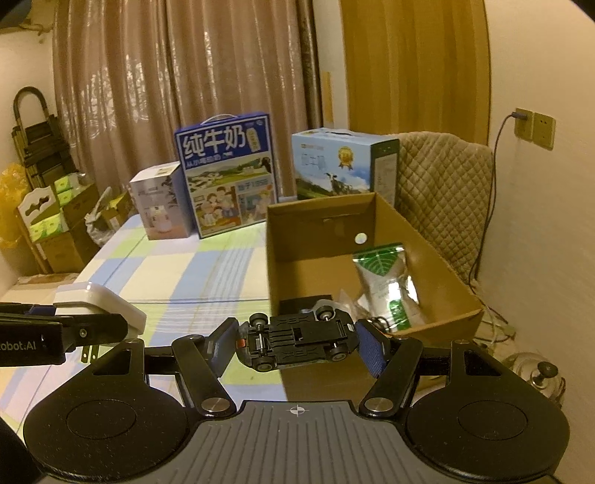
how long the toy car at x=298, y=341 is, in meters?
About 0.056 meters, I think.
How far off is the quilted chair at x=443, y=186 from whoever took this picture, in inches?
I'd estimate 29.9 inches.
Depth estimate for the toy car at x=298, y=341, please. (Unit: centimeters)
It's 12.4 centimeters away.
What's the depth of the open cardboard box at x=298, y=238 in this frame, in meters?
0.535 meters, roughly.
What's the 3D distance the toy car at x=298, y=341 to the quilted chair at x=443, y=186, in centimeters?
Roughly 82.2 centimeters in a straight line.
